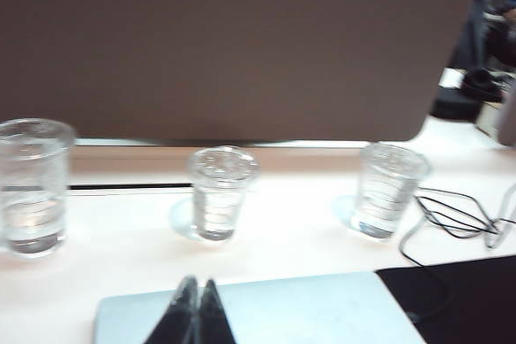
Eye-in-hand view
What advance is still needed to bring the fingertips level with the laptop? -> 8.9 in
To center the gripper on the laptop, go left or right? -> right
